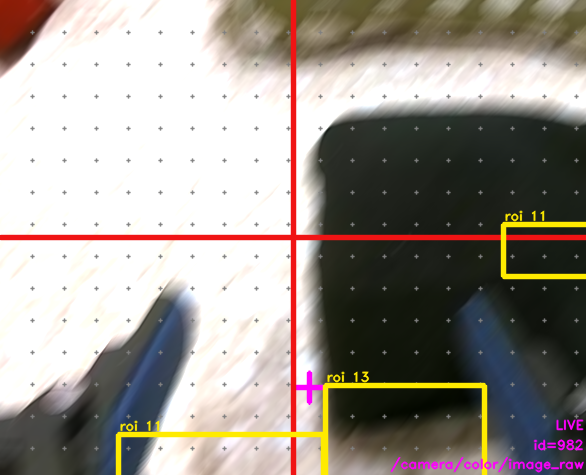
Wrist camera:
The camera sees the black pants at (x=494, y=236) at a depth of 17.5 centimetres.
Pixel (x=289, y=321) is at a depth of 21.1 centimetres.
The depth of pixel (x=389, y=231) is 18.5 centimetres.
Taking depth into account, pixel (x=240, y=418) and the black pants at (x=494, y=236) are 12.4 centimetres apart.
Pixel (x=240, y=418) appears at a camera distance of 18.3 centimetres.
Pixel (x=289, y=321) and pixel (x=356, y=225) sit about 5.4 centimetres from each other.
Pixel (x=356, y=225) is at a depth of 19.1 centimetres.
